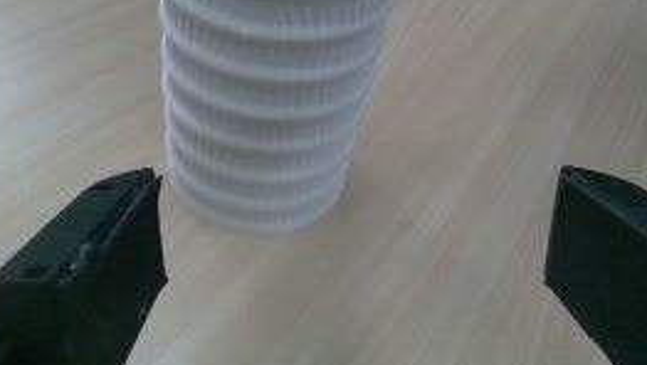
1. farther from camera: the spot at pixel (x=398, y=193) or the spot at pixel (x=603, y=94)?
The spot at pixel (x=603, y=94) is further away.
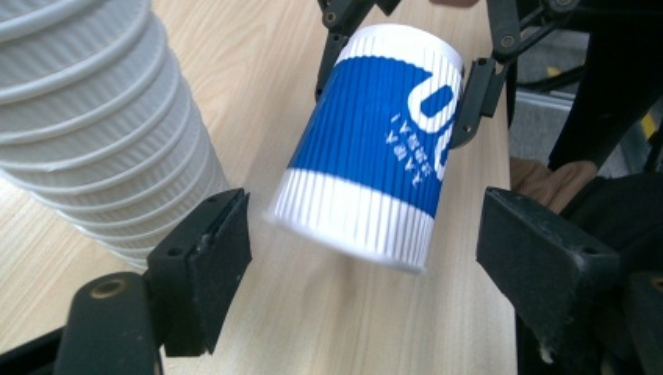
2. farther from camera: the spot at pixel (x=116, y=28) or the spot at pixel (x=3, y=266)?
The spot at pixel (x=3, y=266) is further away.
